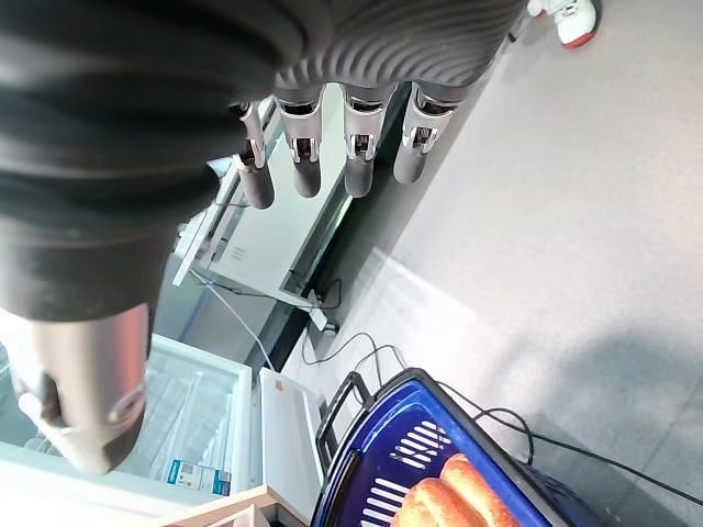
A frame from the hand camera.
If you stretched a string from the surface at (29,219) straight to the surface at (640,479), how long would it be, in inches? 32.0
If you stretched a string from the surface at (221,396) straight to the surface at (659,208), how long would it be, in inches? 51.1
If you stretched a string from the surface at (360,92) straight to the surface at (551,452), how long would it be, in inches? 31.9
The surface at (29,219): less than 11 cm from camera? yes
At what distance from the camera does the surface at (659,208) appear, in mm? 712
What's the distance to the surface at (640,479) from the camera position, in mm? 560
